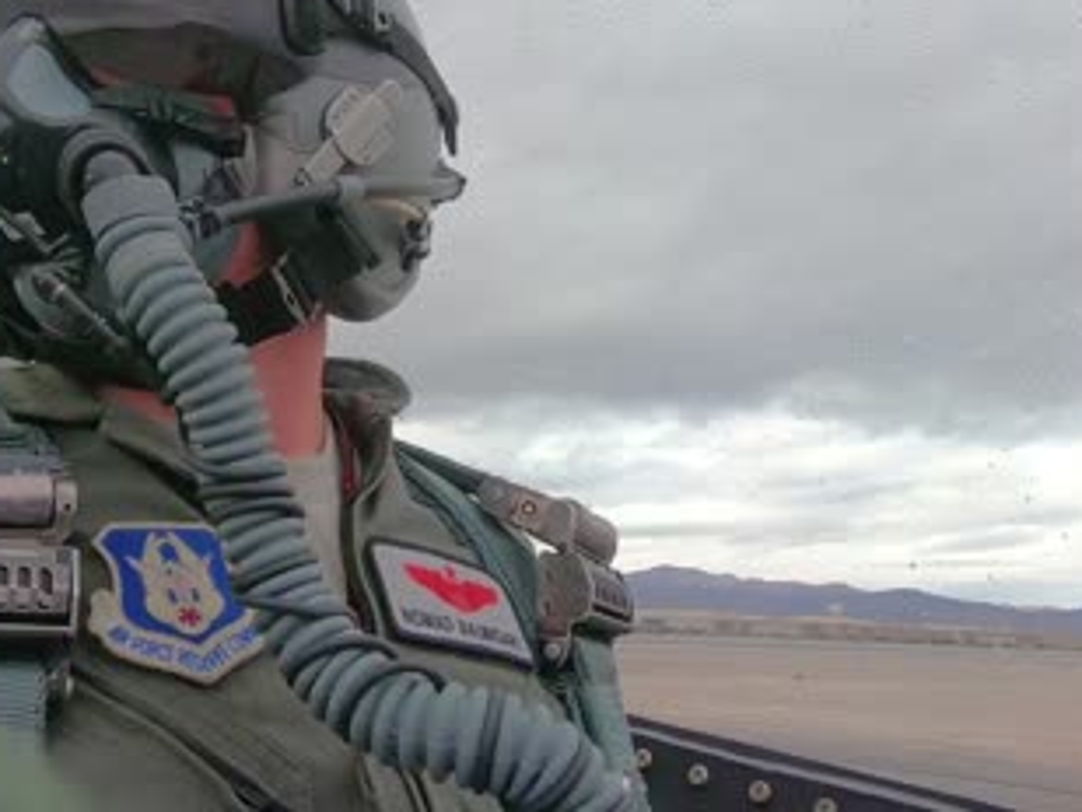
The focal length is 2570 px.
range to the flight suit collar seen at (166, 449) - 1.146 meters.
